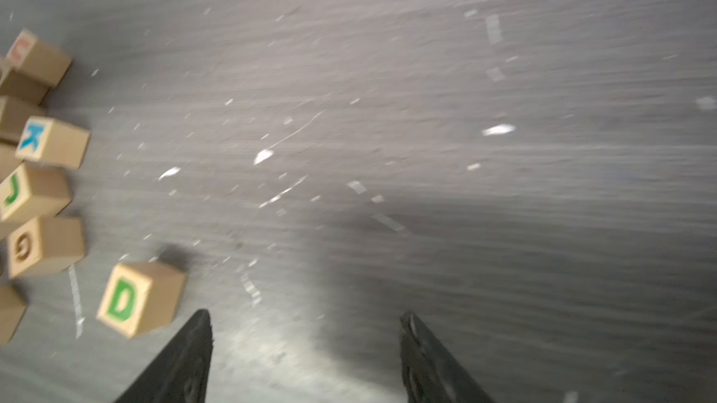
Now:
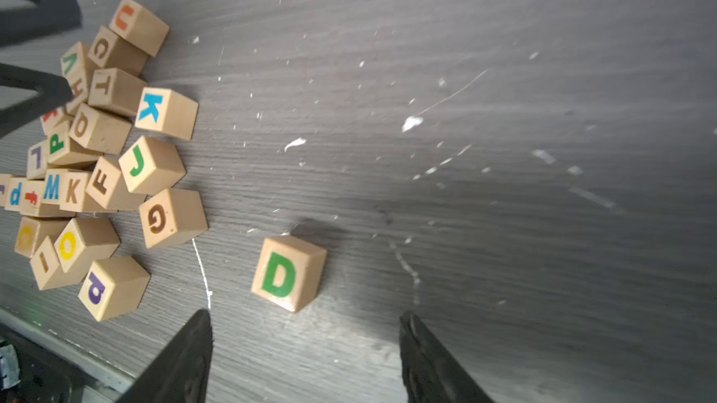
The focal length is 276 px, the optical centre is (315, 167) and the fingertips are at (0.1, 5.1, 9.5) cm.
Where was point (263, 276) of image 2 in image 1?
[109, 301]
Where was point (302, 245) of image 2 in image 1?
[156, 269]
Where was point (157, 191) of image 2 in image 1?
[28, 219]
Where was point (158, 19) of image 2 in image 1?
[60, 52]
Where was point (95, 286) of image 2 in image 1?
out of view
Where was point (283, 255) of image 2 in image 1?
[129, 280]
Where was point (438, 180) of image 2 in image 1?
[279, 207]
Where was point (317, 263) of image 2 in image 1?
[172, 287]
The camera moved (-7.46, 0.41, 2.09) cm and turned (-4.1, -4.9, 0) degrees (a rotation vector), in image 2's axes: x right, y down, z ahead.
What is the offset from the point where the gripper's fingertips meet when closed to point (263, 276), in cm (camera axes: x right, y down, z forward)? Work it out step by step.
Match in image 1: (109, 301)
Lens distortion: small
Without the rotation = (109, 301) rotated by (4.1, 4.9, 0) degrees = (149, 271)
Disparity in x = 149 - 263 = -114 px
Pixels from centre = 149 - 315 = -166 px
Depth = (focal length * move right - pixels from centre * move ahead) / disparity = (276 * (-7.46) - (-166) * 2.09) / (-114) = (-2058.96 - (-346.94)) / (-114) = -1712.02 / (-114) = 15.0 cm
Right of the camera ≈ -2.8 cm
Down from the camera ≈ 5.6 cm
Offset = (right, down, depth) - fingertips = (-2.8, 5.6, 15.0) - (0.1, 5.1, 9.5) = (-2.9, 0.5, 5.5) cm
Between the fingers? no
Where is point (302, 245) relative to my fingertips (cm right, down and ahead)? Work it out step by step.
Match in image 1: (156, 269)
Lens distortion: small
Without the rotation = (156, 269) rotated by (4.1, 4.9, 0) degrees = (189, 243)
Disparity in x = 189 - 302 = -113 px
Pixels from centre = 189 - 315 = -126 px
Depth = (focal length * move right - pixels from centre * move ahead) / disparity = (276 * (-7.46) - (-126) * 2.09) / (-113) = (-2058.96 - (-263.34)) / (-113) = -1795.62 / (-113) = 15.9 cm
Right of the camera ≈ -0.8 cm
Down from the camera ≈ 4.2 cm
Offset = (right, down, depth) - fingertips = (-0.8, 4.2, 15.9) - (0.1, 5.1, 9.5) = (-0.9, -0.9, 6.4) cm
Between the fingers? no
